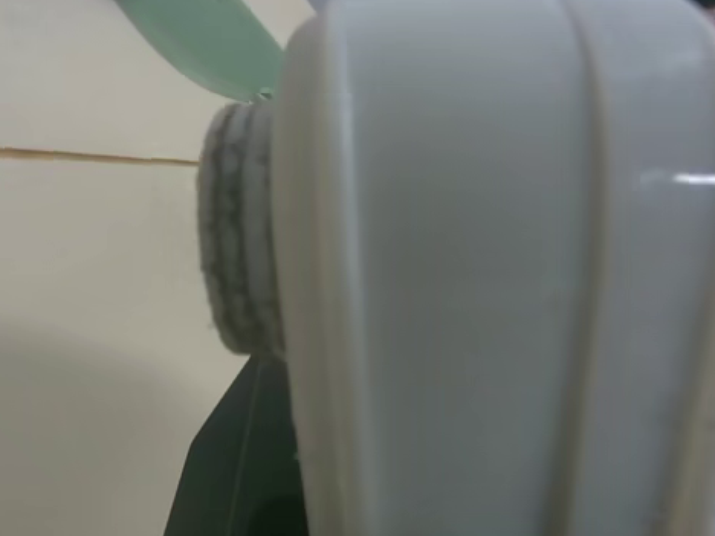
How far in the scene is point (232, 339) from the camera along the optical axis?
0.058 meters

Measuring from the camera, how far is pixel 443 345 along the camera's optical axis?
5.2 cm

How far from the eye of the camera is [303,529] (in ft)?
0.190

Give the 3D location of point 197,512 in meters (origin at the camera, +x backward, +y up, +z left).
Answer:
(-0.059, -0.024, 0.016)

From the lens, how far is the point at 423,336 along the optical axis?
0.052 m

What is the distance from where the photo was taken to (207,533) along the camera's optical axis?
5.7 cm

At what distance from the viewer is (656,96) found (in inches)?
2.06

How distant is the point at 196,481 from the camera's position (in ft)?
0.204

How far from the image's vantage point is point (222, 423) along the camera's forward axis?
0.224 feet

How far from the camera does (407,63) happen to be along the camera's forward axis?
0.180 ft
